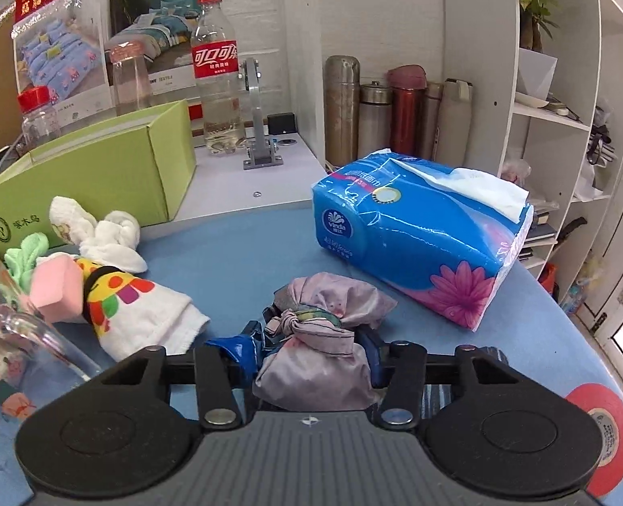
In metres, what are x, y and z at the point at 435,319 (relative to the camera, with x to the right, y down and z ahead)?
(0.076, 0.041, 0.172)

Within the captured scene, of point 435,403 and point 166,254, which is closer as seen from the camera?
point 435,403

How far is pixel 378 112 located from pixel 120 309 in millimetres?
507

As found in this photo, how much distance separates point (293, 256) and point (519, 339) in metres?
0.17

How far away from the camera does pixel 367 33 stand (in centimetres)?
43.9

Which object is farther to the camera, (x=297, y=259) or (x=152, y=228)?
(x=152, y=228)

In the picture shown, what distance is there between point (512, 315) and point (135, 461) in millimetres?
210

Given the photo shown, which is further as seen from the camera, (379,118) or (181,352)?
(379,118)

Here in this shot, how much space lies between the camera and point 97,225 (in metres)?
0.20

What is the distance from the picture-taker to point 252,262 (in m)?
0.22

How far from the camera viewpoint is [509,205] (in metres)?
0.14

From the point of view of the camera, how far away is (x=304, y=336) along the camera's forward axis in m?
0.11

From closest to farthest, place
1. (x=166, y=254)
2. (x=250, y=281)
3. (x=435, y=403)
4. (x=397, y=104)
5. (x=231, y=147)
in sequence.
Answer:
(x=435, y=403) < (x=250, y=281) < (x=166, y=254) < (x=231, y=147) < (x=397, y=104)

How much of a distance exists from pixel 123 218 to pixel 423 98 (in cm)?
52.7

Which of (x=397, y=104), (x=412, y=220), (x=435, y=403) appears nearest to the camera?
(x=435, y=403)

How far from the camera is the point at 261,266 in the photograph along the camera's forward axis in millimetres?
214

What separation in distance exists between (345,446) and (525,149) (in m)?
0.89

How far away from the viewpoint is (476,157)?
47.7cm

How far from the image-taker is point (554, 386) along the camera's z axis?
0.395 ft

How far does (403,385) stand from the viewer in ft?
0.22

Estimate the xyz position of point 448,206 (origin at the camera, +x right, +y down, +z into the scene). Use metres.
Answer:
(0.080, -0.027, 0.162)

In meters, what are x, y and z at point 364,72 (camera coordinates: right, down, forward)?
(0.098, -0.336, 0.484)

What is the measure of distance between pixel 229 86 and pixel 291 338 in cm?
34.3
